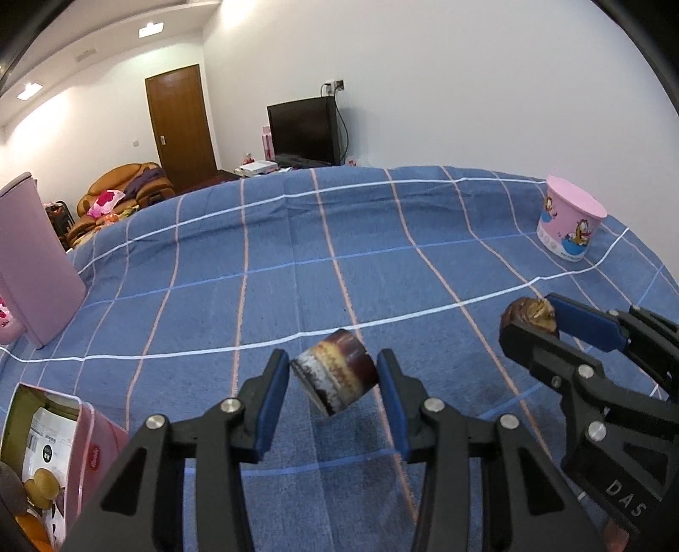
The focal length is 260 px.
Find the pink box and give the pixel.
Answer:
(91, 457)

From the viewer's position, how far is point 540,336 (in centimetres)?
8.1

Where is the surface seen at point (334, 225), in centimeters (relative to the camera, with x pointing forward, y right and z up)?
(27.9, 0.2, 7.2)

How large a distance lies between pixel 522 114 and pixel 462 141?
0.319 m

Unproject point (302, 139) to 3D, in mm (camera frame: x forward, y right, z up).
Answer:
(1523, -200, 1008)

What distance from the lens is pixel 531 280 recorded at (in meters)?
0.206

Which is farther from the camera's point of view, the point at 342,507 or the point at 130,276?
the point at 130,276

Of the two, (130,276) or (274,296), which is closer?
(274,296)

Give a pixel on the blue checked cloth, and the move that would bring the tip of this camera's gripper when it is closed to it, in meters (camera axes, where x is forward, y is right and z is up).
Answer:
(296, 263), offset (0.123, -0.035, 0.061)

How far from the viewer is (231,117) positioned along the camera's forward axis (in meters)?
2.578

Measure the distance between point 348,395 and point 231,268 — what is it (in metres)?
0.198

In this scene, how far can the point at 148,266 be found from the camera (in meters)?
0.264

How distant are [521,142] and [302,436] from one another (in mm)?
1097

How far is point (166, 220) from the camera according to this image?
0.274 meters

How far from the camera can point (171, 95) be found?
2472 millimetres

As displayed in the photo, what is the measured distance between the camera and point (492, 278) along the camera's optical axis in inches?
8.53

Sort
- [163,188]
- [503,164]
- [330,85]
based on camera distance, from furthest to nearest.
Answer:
[163,188]
[330,85]
[503,164]

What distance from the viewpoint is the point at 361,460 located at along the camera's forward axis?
11.6cm

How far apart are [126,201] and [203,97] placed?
82.50 inches
